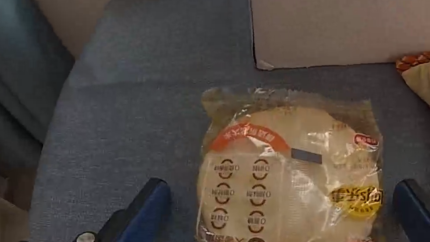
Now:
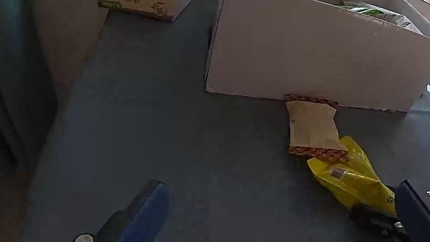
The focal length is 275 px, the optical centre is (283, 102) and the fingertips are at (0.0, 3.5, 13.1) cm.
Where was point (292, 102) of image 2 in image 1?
[418, 69]
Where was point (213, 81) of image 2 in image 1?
[264, 49]
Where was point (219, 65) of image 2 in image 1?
[266, 18]
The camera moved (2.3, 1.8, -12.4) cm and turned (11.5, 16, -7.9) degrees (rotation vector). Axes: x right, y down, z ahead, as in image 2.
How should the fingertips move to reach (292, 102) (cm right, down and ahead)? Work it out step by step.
In image 1: (418, 69)
Lens distortion: too large to triangulate
Depth by eye ≈ 28.9 cm
Right of the camera = (x − centre x) × depth / focal length = (292 − 283) × 28.9 / 275 = 0.9 cm
Down from the camera = (y − centre y) × depth / focal length = (102 − 102) × 28.9 / 275 = 0.0 cm
From the fingertips = (right, down, depth) − fingertips = (0.9, 0.0, 28.9) − (0.0, 3.5, 13.1) = (0.9, -3.5, 15.8) cm
Between the fingers? no
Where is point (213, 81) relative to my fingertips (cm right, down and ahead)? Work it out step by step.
In image 1: (264, 49)
Lens distortion: too large to triangulate
Depth by eye ≈ 26.7 cm
Right of the camera ≈ -7.0 cm
Down from the camera ≈ -2.1 cm
From the fingertips = (right, down, depth) − fingertips = (-7.0, -2.1, 26.7) − (0.0, 3.5, 13.1) = (-7.0, -5.6, 13.6) cm
Between the fingers? no
